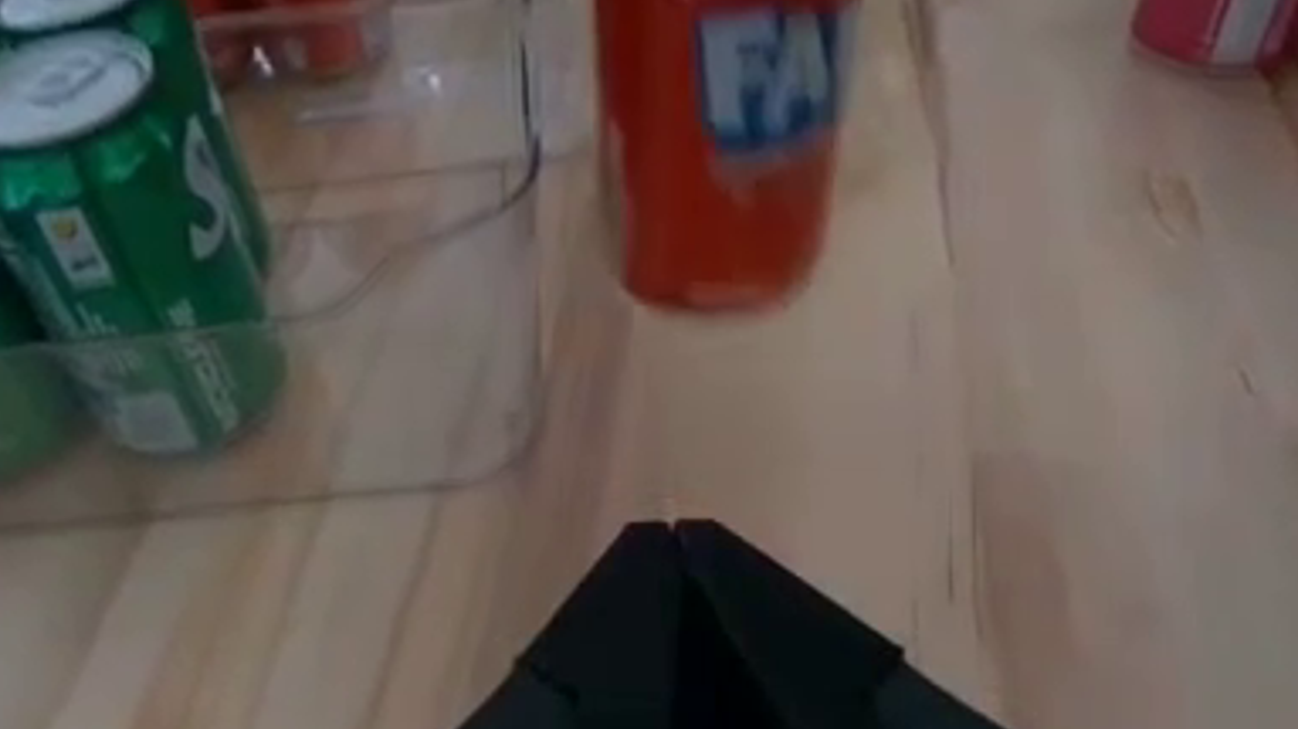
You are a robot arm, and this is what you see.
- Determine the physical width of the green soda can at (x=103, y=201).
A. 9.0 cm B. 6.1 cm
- B.
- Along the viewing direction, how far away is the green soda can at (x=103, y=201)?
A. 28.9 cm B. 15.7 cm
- A.
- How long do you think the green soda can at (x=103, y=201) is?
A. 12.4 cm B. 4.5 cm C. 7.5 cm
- A.
